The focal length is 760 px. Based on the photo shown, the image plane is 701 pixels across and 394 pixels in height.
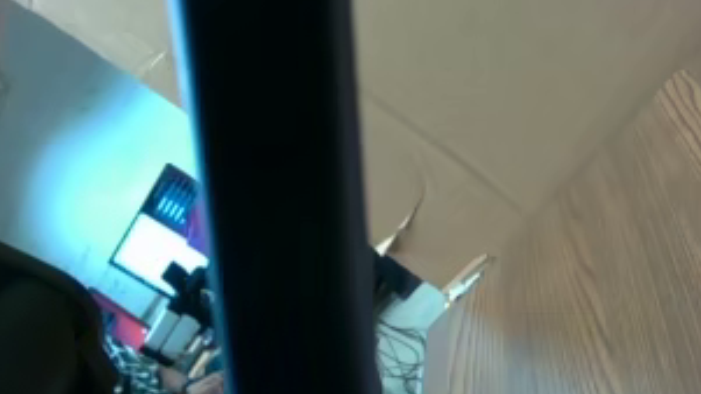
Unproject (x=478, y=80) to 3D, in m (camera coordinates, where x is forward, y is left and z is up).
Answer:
(0.795, -0.133, 0.119)

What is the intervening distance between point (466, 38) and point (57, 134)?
4067 mm

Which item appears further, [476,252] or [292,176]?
[476,252]

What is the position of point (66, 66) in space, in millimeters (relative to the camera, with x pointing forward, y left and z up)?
(4301, 1573, 716)

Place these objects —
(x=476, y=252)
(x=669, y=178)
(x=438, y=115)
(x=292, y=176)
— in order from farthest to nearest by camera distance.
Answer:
(x=476, y=252)
(x=438, y=115)
(x=669, y=178)
(x=292, y=176)

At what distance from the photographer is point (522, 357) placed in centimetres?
67.9

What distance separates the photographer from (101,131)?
4.388m

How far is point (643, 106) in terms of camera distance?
2.572 feet

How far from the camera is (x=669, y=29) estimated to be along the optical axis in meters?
0.756

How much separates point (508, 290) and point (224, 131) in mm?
763

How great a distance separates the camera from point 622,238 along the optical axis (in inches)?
25.82

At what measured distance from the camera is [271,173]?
67mm

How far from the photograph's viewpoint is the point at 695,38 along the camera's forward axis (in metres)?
0.758

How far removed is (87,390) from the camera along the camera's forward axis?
1.092 feet

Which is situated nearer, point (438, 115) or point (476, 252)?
point (438, 115)

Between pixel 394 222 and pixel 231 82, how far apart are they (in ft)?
2.686

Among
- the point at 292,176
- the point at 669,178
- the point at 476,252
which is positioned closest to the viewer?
the point at 292,176

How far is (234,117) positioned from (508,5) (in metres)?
0.739

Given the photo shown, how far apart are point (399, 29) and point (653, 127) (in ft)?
0.882

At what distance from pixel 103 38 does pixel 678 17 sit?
599mm

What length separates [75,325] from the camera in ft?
1.083

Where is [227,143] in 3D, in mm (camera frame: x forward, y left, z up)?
(66, 11, 5)
